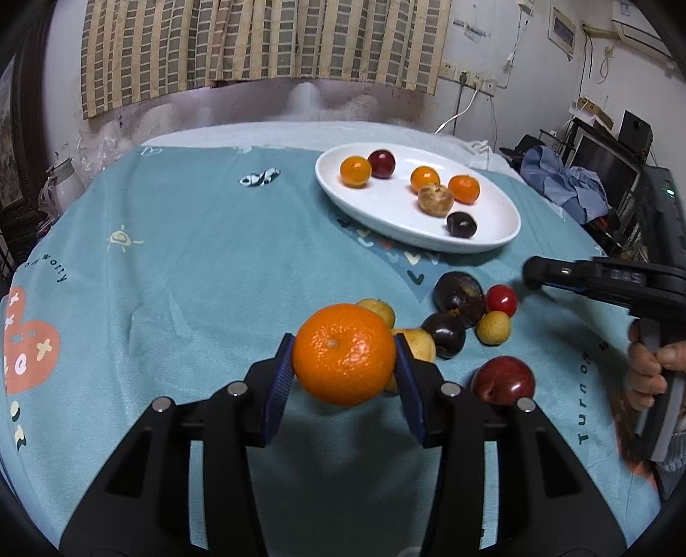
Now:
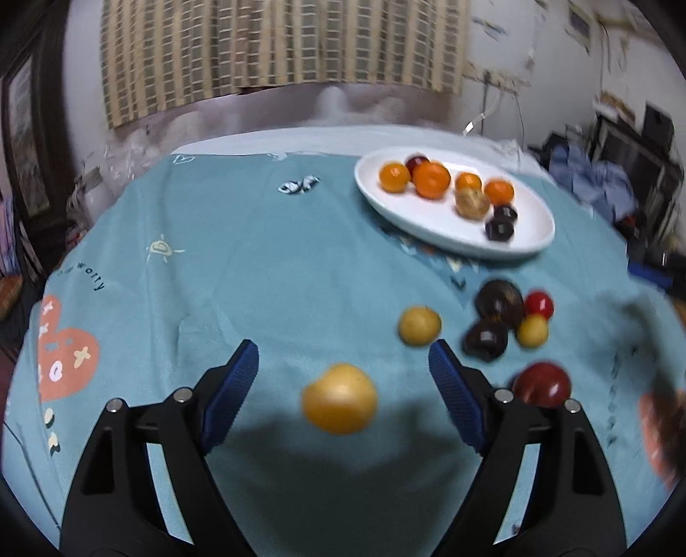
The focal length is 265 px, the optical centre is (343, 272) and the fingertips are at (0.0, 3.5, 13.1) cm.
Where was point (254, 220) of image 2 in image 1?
[212, 212]
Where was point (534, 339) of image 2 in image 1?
[496, 335]
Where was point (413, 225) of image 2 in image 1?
[370, 217]
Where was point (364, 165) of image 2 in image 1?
[326, 158]
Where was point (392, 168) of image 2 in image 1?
[354, 162]
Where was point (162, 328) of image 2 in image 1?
[117, 318]
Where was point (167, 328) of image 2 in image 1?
[121, 317]
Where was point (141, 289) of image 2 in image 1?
[100, 279]
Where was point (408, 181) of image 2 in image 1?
[369, 175]
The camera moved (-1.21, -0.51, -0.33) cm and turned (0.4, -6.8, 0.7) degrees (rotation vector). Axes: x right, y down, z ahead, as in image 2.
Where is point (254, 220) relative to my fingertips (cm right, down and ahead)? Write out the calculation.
In image 1: (212, 212)
Lens distortion: too large to triangulate
Depth by eye ≈ 26.5 cm
Right of the camera ≈ -9.4 cm
Down from the camera ≈ -5.4 cm
Offset = (right, down, depth) - fingertips = (-9.4, -5.4, 26.5) - (0.0, 3.5, 13.1) = (-9.4, -8.9, 13.4) cm
Would closing now pinch that exact spot? no
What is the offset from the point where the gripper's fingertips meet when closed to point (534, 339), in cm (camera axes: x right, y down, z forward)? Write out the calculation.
In image 1: (496, 335)
Lens distortion: too large to triangulate
Depth by eye ≈ 15.2 cm
Right of the camera ≈ 14.1 cm
Down from the camera ≈ 5.0 cm
Offset = (right, down, depth) - fingertips = (14.1, 5.0, 15.2) - (0.0, 3.5, 13.1) = (14.1, 1.5, 2.1) cm
Would closing now pinch that exact spot? no
